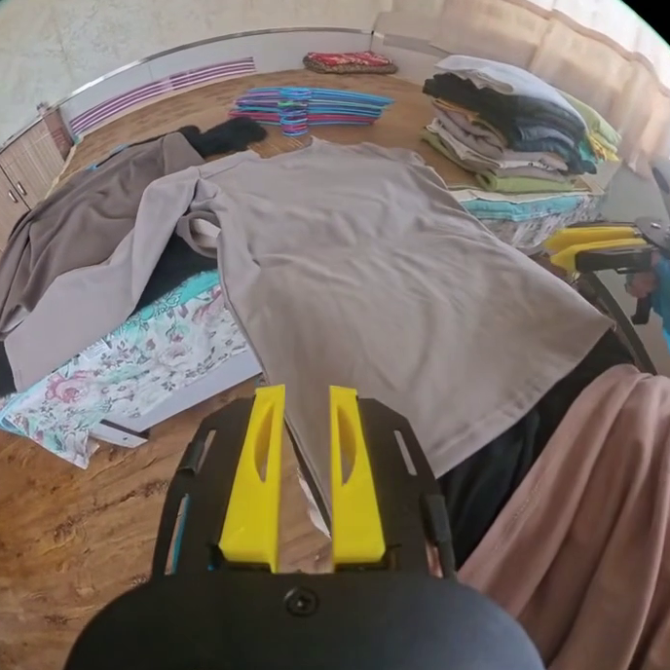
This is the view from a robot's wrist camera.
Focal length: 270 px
What is the depth value of the point at (x=81, y=478)?
62.3 cm
Find the depth of the point at (x=217, y=181).
44.7 cm
Is the point at (x=385, y=159) farther from the camera than the point at (x=305, y=241), or is it the other way around?
the point at (x=385, y=159)
Tell me the distance from the viewpoint to the point at (x=344, y=516).
6.1 cm
